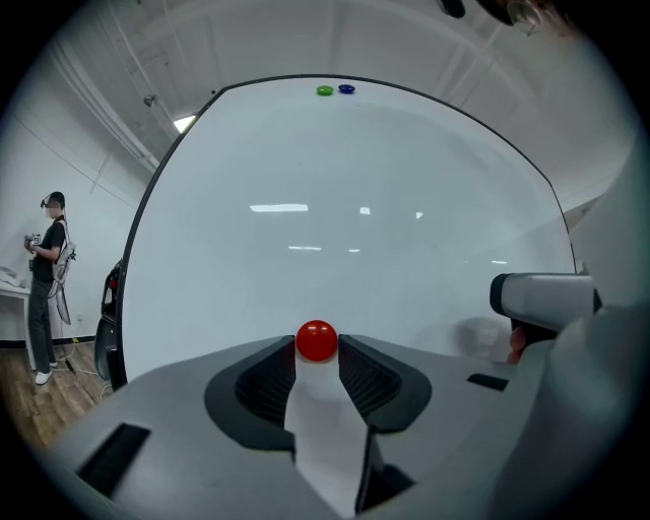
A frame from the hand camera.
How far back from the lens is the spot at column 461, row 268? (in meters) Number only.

0.117

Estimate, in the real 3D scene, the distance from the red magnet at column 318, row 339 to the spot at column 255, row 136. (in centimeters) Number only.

23.8

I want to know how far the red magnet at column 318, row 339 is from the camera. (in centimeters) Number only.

11.8

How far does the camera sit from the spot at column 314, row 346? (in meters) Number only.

0.117

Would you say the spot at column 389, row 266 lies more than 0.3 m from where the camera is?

No.

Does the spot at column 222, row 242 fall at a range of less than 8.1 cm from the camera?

No.

